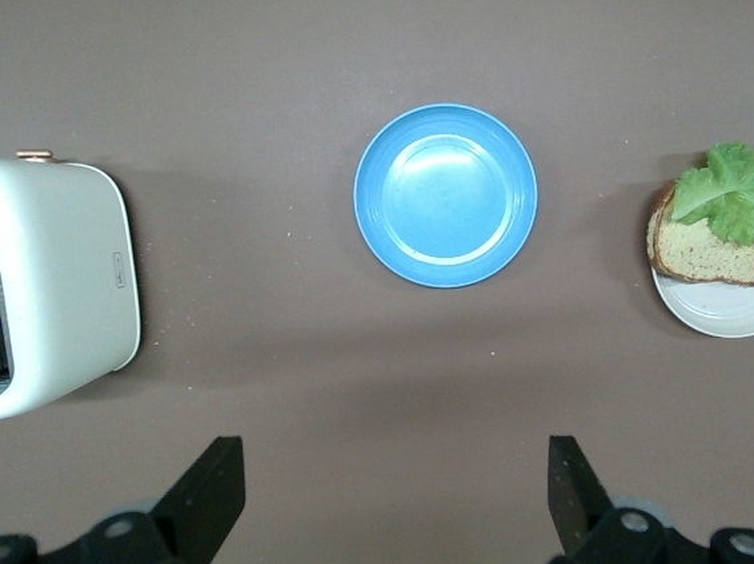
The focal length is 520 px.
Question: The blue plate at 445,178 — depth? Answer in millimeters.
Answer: 575 mm.

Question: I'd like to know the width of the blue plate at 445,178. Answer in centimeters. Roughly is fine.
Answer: 20 cm.

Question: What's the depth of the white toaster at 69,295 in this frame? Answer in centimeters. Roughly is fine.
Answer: 46 cm.

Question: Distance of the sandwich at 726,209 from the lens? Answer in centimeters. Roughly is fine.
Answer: 55 cm.

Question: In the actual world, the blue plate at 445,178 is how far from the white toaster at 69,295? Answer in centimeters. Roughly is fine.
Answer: 38 cm.

